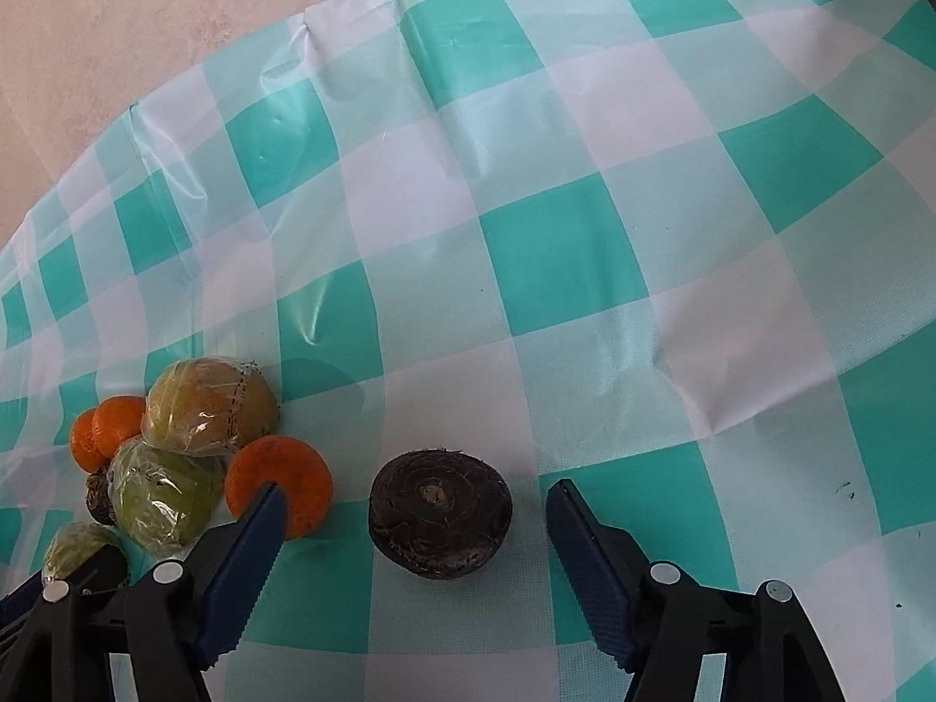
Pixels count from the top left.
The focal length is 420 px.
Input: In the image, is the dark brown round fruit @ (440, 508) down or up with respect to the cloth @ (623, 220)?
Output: Down
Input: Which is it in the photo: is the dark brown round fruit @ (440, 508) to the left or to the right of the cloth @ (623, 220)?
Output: Left
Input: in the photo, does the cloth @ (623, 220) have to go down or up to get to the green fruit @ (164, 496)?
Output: Down
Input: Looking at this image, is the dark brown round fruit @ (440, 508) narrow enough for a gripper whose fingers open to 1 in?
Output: No
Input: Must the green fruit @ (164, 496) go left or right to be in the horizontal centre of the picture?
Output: Right
